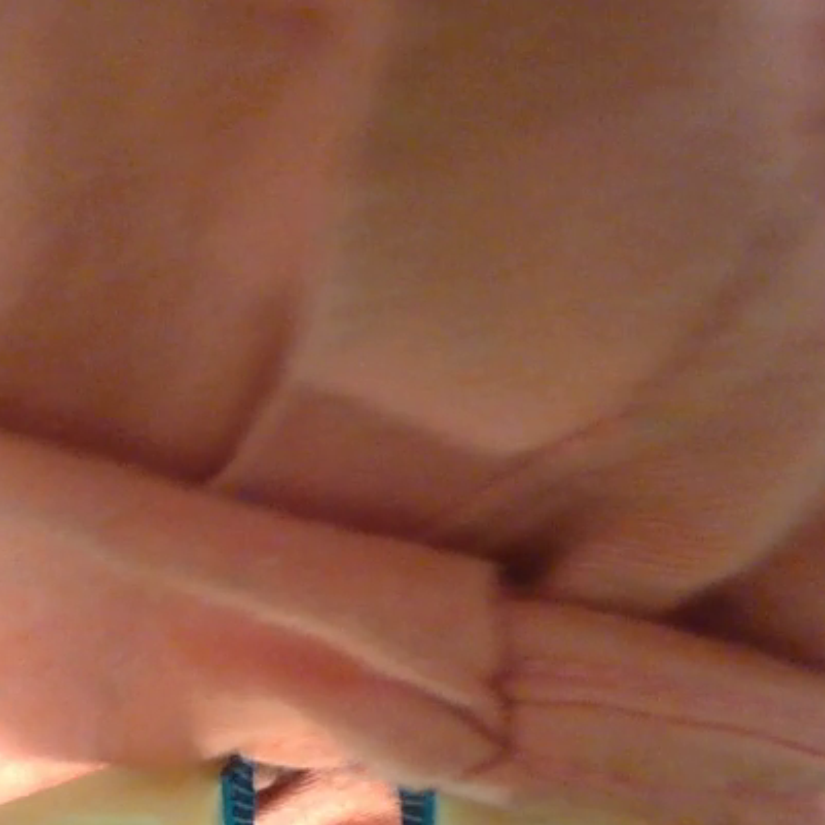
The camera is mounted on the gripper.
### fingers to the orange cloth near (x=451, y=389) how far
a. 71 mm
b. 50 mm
b. 50 mm

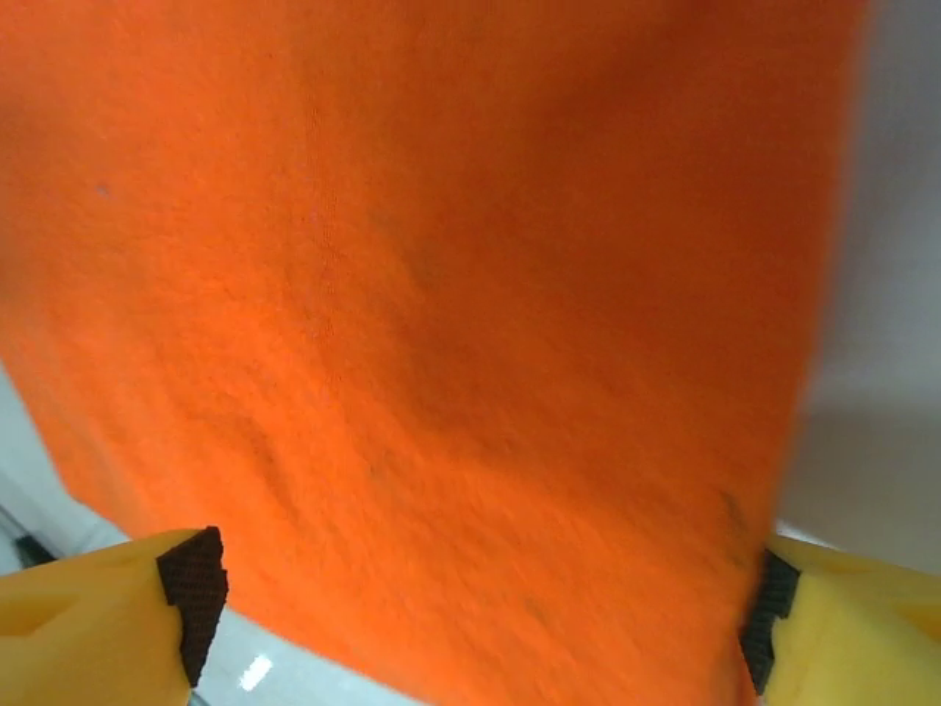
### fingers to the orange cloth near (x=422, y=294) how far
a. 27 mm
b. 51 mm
b. 51 mm

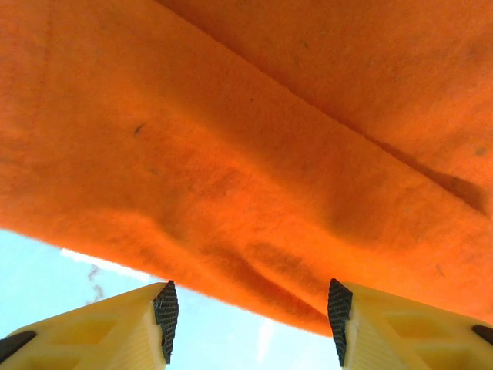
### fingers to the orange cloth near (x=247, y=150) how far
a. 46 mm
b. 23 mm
a. 46 mm

